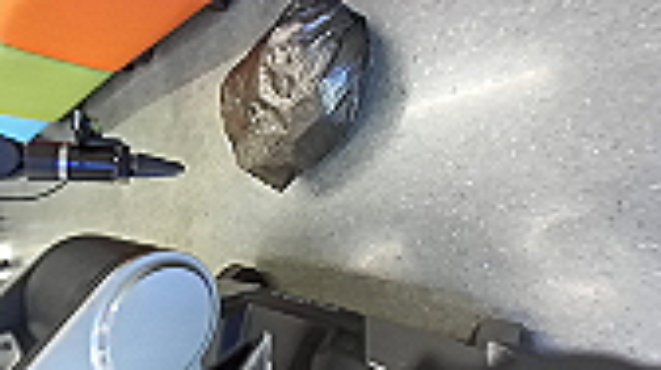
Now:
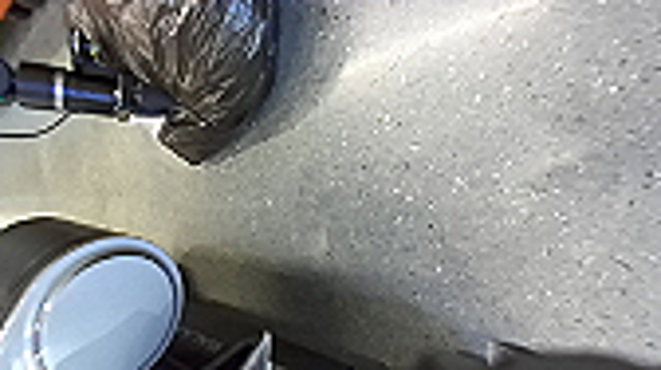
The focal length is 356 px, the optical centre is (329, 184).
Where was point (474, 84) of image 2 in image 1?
[510, 144]
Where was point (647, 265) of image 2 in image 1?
[622, 258]
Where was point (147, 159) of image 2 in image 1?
[239, 186]
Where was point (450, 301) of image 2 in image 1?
[493, 288]
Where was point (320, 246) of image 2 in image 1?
[392, 252]
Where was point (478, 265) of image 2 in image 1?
[514, 262]
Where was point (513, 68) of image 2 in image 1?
[536, 136]
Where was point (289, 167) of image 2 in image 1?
[369, 194]
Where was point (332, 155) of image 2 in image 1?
[405, 186]
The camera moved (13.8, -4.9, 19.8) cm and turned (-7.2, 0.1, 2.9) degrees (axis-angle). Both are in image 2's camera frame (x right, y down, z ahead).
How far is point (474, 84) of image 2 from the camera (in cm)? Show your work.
Match in image 1: (510, 144)
Lens distortion: small
With the camera's turn undone = (510, 144) rotated by (7.2, -0.1, -2.9) degrees = (510, 88)
Parallax in x = 510 - 474 = 36 px
Pixels from centre = 510 - 329 = 181 px
Depth = (focal length × move right - pixels from centre × move ahead) / parallax = (356 × 13.8 - 181 × 19.8) / 36 = (4912.8 - 3583.8) / 36 = 1329 / 36 = 36.9 cm
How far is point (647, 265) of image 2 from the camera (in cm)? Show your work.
Match in image 1: (622, 258)
Lens distortion: small
With the camera's turn undone = (622, 258) rotated by (7.2, -0.1, -2.9) degrees = (619, 198)
Parallax in y = 198 - 265 = -67 px
Pixels from centre = 198 - 184 = 14 px
Depth = (focal length × move down - pixels from centre × move ahead) / parallax = (356 × (-4.9) - 14 × 19.8) / (-67) = (-1744.4 - 277.2) / (-67) = -2021.6 / (-67) = 30.2 cm
